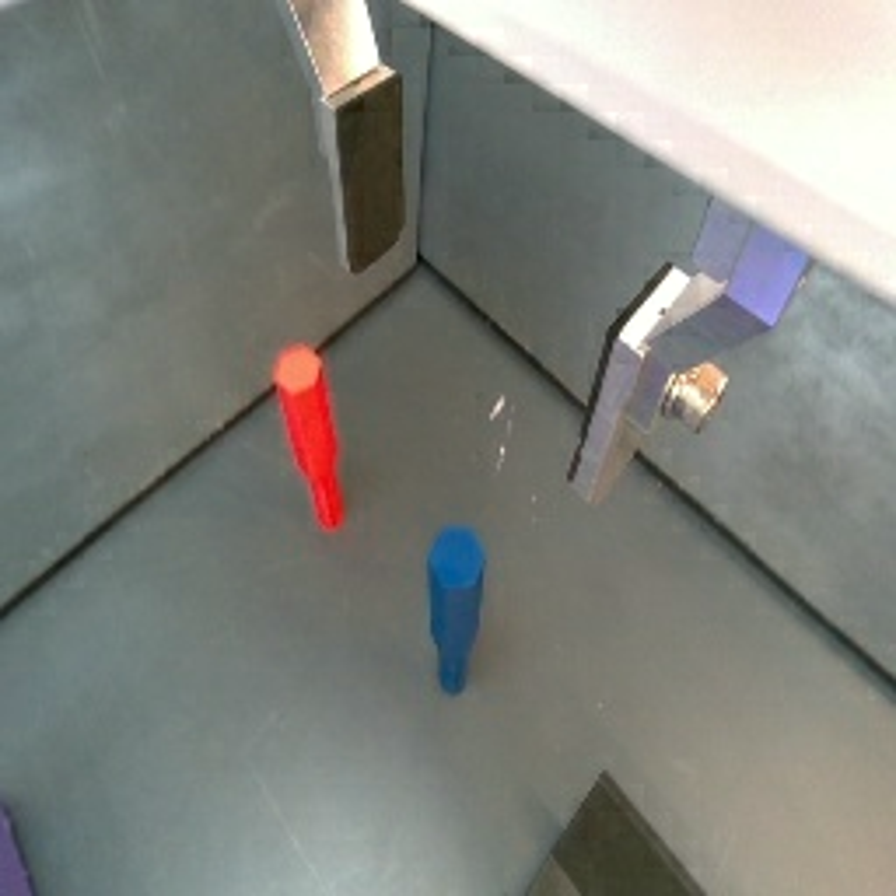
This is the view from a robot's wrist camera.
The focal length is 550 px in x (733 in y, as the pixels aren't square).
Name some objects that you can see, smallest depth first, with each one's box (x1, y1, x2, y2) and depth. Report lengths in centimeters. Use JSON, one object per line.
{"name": "blue plastic peg", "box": [427, 525, 486, 696], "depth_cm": 21.2}
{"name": "red plastic peg", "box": [273, 346, 343, 528], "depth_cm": 25.6}

